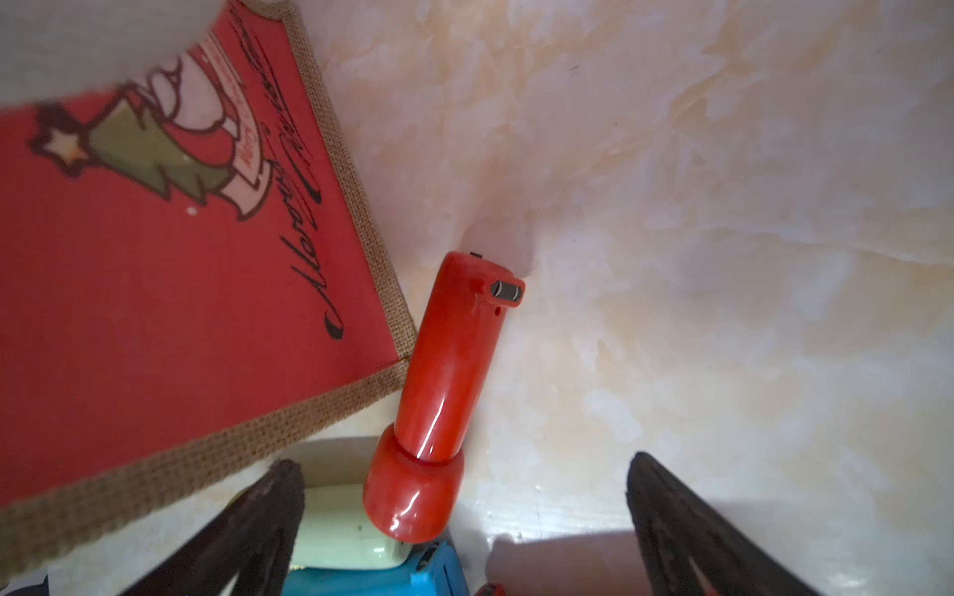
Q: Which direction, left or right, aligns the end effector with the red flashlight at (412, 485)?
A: left
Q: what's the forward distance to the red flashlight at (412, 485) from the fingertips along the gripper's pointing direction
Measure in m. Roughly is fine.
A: 0.03
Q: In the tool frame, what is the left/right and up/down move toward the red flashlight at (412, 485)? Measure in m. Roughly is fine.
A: 0.02 left / 0.05 down
